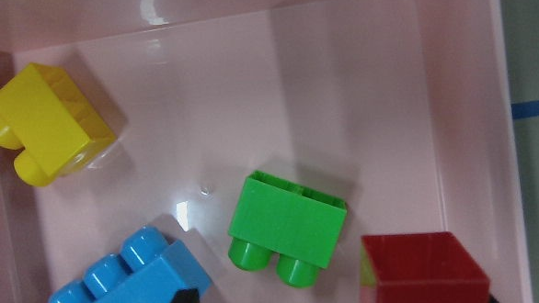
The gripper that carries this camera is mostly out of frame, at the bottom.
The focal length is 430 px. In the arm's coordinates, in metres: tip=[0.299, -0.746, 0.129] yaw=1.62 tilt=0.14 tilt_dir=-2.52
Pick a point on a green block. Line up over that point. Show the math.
Green block: pixel (286, 225)
Going straight down, the gripper lands at: (329, 240)
Offset right in the image ≈ -0.026 m
Offset up in the image ≈ 0.009 m
Image right, in the arm's axes = (cos(yaw), sin(yaw)) = (cos(1.62), sin(1.62)) = (-0.049, 0.999)
Image up, in the arm's axes = (-sin(yaw), cos(yaw)) = (-0.999, -0.049)
Move = offset right × image right + offset up × image up = -0.026 × (-0.049, 0.999) + 0.009 × (-0.999, -0.049) = (-0.008, -0.026) m
Target = tip + move = (0.299, -0.746) + (-0.008, -0.026) = (0.291, -0.772) m
Length of the move = √((-0.008)² + (-0.026)²) = 0.027 m
Already lined up (within 0.02 m)? 0.027 ≥ 0.02, so no
